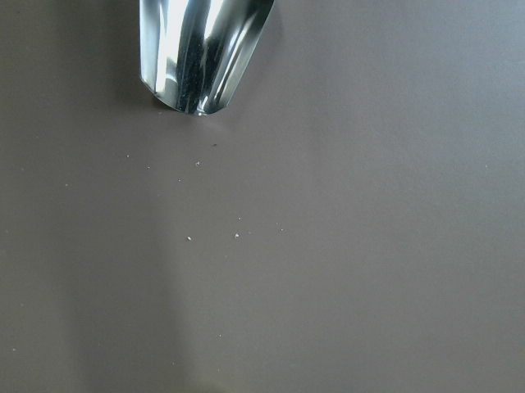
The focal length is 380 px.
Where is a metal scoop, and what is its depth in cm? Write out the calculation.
Pixel: (198, 42)
Opposite edges: (141, 57), (250, 57)
Size in the image = 250 − 141 = 109 px
Actual size ≈ 8.0 cm
Distance from the camera = focal length × actual size ÷ size in the image = 380 × 8.0 ÷ 109 = 27.9 cm
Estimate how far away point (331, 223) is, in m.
0.326
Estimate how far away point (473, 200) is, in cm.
33.2
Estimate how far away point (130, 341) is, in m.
0.322
